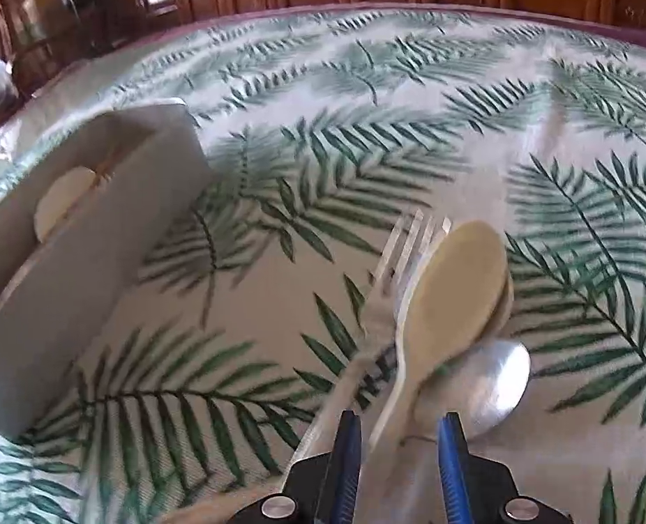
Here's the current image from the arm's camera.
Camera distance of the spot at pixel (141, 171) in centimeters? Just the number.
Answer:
21
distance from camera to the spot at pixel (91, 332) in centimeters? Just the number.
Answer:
19
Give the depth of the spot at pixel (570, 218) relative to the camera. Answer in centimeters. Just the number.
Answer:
18
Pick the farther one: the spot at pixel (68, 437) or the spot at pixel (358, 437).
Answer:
spot at pixel (68, 437)
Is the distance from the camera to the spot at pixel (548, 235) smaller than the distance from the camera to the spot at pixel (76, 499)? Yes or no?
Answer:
no
